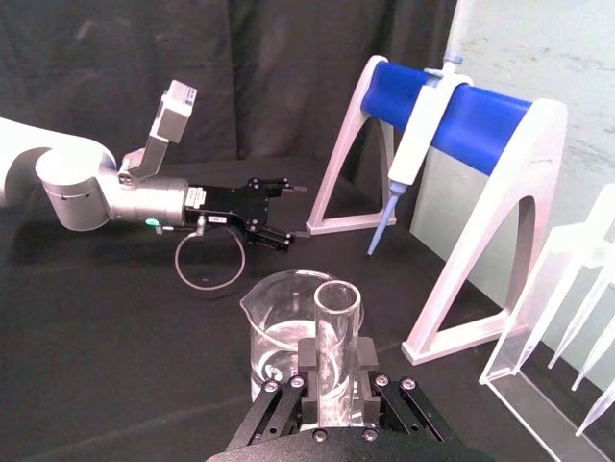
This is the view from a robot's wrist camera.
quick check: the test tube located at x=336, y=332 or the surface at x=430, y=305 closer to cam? the test tube located at x=336, y=332
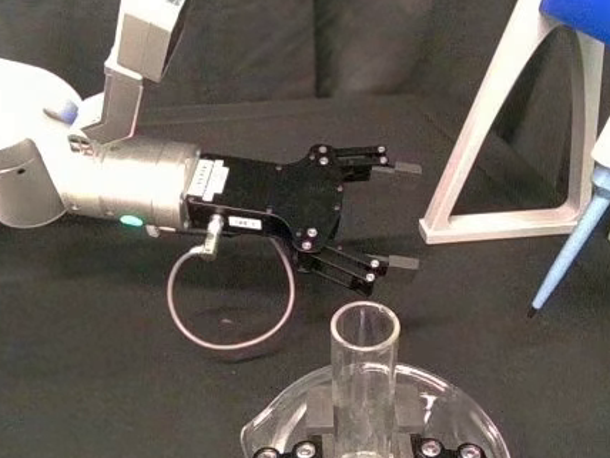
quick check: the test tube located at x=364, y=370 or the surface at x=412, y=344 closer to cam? the test tube located at x=364, y=370
